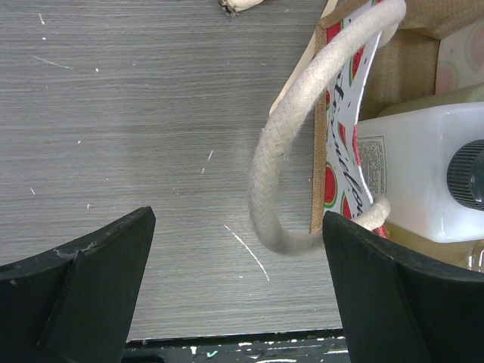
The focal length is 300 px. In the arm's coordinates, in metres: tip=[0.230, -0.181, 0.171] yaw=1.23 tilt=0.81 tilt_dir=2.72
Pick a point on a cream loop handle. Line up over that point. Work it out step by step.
Cream loop handle: at (274, 149)
Going straight down, the gripper lands at: (227, 187)
Error right in the image ≈ 0.008 m
Error up in the image ≈ 0.032 m
Image right, in the arm's axes = (cos(yaw), sin(yaw)) = (cos(1.23), sin(1.23)) = (0.334, 0.942)
Image up, in the arm's axes = (-sin(yaw), cos(yaw)) = (-0.942, 0.334)
Move = error right · image right + error up · image up = 0.008 · (0.334, 0.942) + 0.032 · (-0.942, 0.334) = (-0.027, 0.018) m
Target = tip + move = (0.230, -0.181) + (-0.027, 0.018) = (0.203, -0.163) m
Length of the move = √((-0.027)² + 0.018²) = 0.032 m
Lined up to begin with (within 0.02 m)? 0.032 ≥ 0.02, so no
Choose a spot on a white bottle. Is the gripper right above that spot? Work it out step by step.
White bottle: at (431, 183)
Going straight down, the gripper lands at: (227, 187)
Error right in the image ≈ 0.102 m
Error up in the image ≈ 0.017 m
Image right, in the arm's axes = (cos(yaw), sin(yaw)) = (cos(1.23), sin(1.23)) = (0.334, 0.942)
Image up, in the arm's axes = (-sin(yaw), cos(yaw)) = (-0.942, 0.334)
Move = error right · image right + error up · image up = 0.102 · (0.334, 0.942) + 0.017 · (-0.942, 0.334) = (0.018, 0.102) m
Target = tip + move = (0.230, -0.181) + (0.018, 0.102) = (0.248, -0.079) m
Length of the move = √(0.018² + 0.102²) = 0.104 m
Lined up (within 0.02 m)? 0.104 ≥ 0.02, so no
